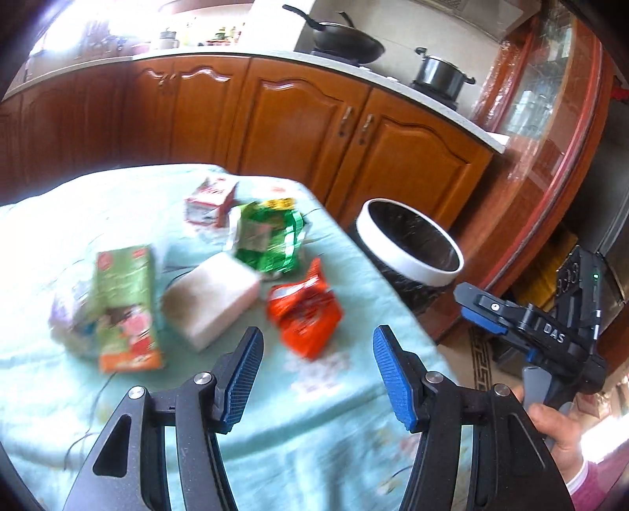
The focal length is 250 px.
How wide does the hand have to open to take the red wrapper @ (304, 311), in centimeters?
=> 6.2 cm
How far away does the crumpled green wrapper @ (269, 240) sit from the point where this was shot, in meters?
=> 0.260 m
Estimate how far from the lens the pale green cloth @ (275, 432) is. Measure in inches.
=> 6.4 in
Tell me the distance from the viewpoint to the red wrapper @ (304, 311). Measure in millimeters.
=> 225 mm
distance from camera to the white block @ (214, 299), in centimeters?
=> 19.5 cm
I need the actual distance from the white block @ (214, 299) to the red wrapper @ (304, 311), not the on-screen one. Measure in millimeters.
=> 82 mm
